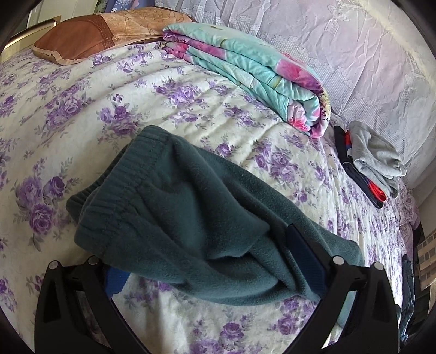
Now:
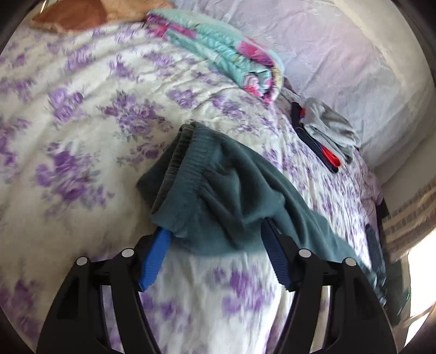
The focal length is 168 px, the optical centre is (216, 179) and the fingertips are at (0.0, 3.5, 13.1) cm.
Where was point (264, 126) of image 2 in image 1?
[319, 182]
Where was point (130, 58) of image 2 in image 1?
[136, 97]
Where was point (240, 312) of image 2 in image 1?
out of view
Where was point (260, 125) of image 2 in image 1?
[315, 182]
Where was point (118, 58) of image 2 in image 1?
[117, 99]
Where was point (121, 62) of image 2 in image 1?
[123, 106]
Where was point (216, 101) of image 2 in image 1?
[261, 157]
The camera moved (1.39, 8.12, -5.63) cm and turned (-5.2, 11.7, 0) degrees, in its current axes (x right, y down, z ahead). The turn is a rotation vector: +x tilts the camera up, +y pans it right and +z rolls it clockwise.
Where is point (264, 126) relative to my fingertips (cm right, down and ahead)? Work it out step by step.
Match in image 1: (319, 182)
Lens distortion: too large to triangulate
Estimated depth ≈ 28.8 cm
Right of the camera ≈ 8.8 cm
Down from the camera ≈ -9.6 cm
Offset = (right, down, depth) - fingertips = (8.8, -9.6, 28.8) - (0.0, 3.5, 13.1) = (8.8, -13.1, 15.7) cm
Between the fingers? no
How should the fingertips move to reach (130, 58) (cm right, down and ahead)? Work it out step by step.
Match in image 1: (136, 97)
Lens distortion: too large to triangulate
Estimated depth ≈ 18.4 cm
Right of the camera ≈ -13.3 cm
Down from the camera ≈ -18.7 cm
Offset = (right, down, depth) - fingertips = (-13.3, -18.7, 18.4) - (0.0, 3.5, 13.1) = (-13.3, -22.2, 5.3) cm
Between the fingers? no
